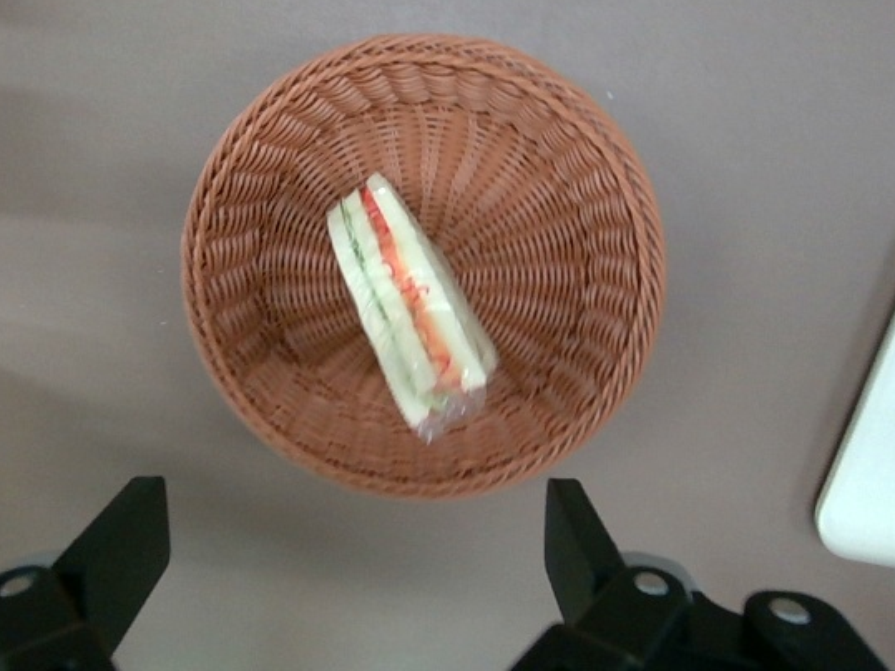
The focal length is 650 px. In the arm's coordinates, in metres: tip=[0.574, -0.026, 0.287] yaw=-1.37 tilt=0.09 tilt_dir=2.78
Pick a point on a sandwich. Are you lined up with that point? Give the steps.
Sandwich: pixel (409, 304)
Spot straight below the gripper: (402, 289)
Offset right in the picture ≈ 0.004 m
Offset up in the picture ≈ -0.008 m
Picture right, in the arm's axes = (cos(yaw), sin(yaw)) = (cos(-1.37), sin(-1.37)) = (0.199, -0.980)
Picture up, in the arm's axes = (-sin(yaw), cos(yaw)) = (0.980, 0.199)
Move = offset right × picture right + offset up × picture up = 0.004 × (0.199, -0.980) + (-0.008) × (0.980, 0.199) = (-0.007, -0.006) m
New position = tip + move = (0.574, -0.026) + (-0.007, -0.006) = (0.567, -0.032) m
Length of the move = √((-0.007)² + (-0.006)²) = 0.009 m
Lined up (within 0.02 m)? 0.009 < 0.02, so yes
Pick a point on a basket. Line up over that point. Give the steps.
Basket: pixel (572, 173)
Spot straight below the gripper: (402, 289)
Offset right in the picture ≈ 0.103 m
Offset up in the picture ≈ 0.057 m
Picture right, in the arm's axes = (cos(yaw), sin(yaw)) = (cos(-1.37), sin(-1.37)) = (0.199, -0.980)
Picture up, in the arm's axes = (-sin(yaw), cos(yaw)) = (0.980, 0.199)
Move = offset right × picture right + offset up × picture up = 0.103 × (0.199, -0.980) + 0.057 × (0.980, 0.199) = (0.076, -0.090) m
New position = tip + move = (0.574, -0.026) + (0.076, -0.090) = (0.650, -0.116) m
Length of the move = √(0.076² + (-0.090)²) = 0.118 m
Already lined up (within 0.02 m)? 0.118 ≥ 0.02, so no
